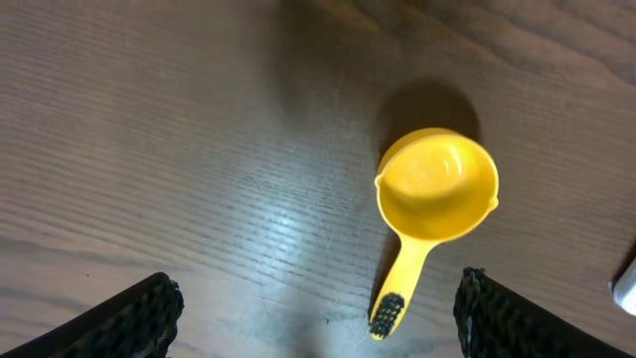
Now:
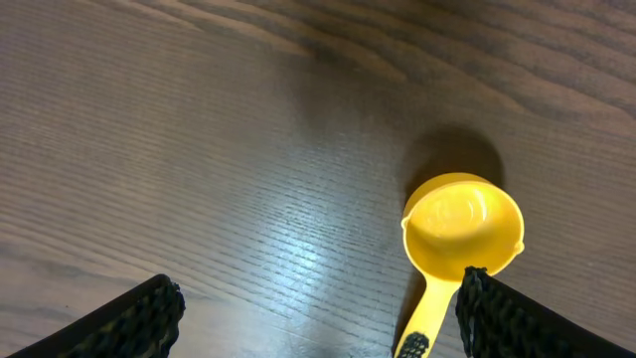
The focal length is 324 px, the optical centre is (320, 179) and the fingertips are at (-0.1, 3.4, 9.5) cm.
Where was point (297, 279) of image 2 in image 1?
[270, 246]
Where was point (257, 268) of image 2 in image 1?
[229, 236]
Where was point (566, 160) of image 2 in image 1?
[542, 115]
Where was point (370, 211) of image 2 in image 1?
[343, 172]
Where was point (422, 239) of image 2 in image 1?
[397, 199]
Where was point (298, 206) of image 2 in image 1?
[269, 169]
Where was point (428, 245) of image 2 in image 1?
[403, 205]
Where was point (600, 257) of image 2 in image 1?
[571, 212]
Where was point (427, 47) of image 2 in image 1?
out of view
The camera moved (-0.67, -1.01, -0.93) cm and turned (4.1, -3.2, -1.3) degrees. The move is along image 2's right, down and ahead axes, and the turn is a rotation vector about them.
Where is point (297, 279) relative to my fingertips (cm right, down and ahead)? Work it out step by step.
In image 1: (270, 246)
Lens distortion: small
Without the rotation = (270, 246) rotated by (-4.1, 3.2, 1.3) degrees = (286, 269)
Shift in x = 286 - 297 = -11 px
Pixels from centre = 286 - 320 = -34 px
Depth = (focal length * move right - pixels from centre * move ahead) / shift = (324 * (-0.67) - (-34) * (-0.93)) / (-11) = (-217.08 - 31.62) / (-11) = -248.7 / (-11) = 22.6 cm
Right of the camera = (x - centre x) * depth / focal length = (297 - 320) * 22.6 / 324 = -1.6 cm
Down from the camera = (y - centre y) * depth / focal length = (279 - 179) * 22.6 / 324 = 7.0 cm
From the fingertips = (right, down, depth) - fingertips = (-1.6, 7.0, 22.6) - (-0.1, 3.4, 9.5) = (-1.5, 3.6, 13.1) cm
Would closing now pinch that exact spot? no
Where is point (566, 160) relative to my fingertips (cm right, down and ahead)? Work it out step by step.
In image 1: (542, 115)
Lens distortion: small
Without the rotation = (542, 115) rotated by (-4.1, 3.2, 1.3) degrees = (568, 142)
Shift in y = 142 - 160 = -18 px
Pixels from centre = 142 - 179 = -37 px
Depth = (focal length * move down - pixels from centre * move ahead) / shift = (324 * (-1.01) - (-37) * (-0.93)) / (-18) = (-327.24 - 34.41) / (-18) = -361.65 / (-18) = 20.1 cm
Right of the camera ~ 15.5 cm
Down from the camera ~ -1.2 cm
From the fingertips = (right, down, depth) - fingertips = (15.5, -1.2, 20.1) - (-0.1, 3.4, 9.5) = (15.6, -4.6, 10.6) cm
Would closing now pinch that exact spot? no
